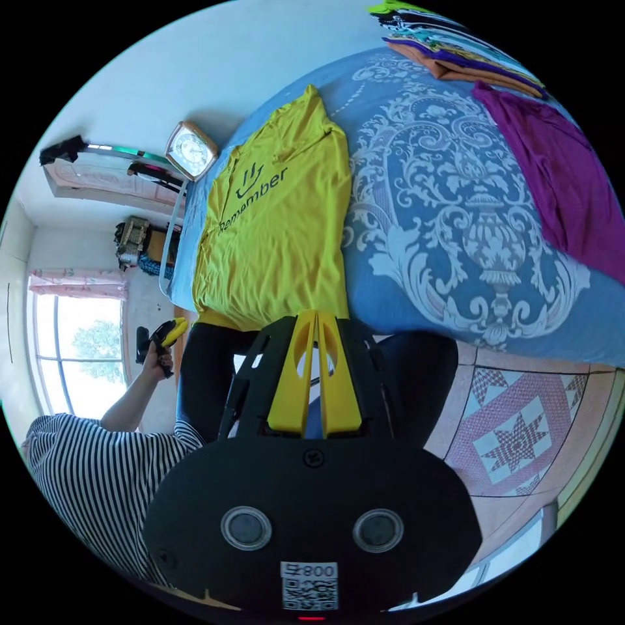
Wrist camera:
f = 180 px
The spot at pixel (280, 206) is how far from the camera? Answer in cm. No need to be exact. 41 centimetres
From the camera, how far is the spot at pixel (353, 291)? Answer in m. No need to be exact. 0.29 metres
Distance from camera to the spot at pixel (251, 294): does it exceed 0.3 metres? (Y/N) Y
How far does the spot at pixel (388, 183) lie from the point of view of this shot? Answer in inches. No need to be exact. 10 inches
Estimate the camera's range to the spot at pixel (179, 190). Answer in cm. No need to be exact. 136 centimetres
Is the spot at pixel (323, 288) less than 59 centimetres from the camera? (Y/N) Y
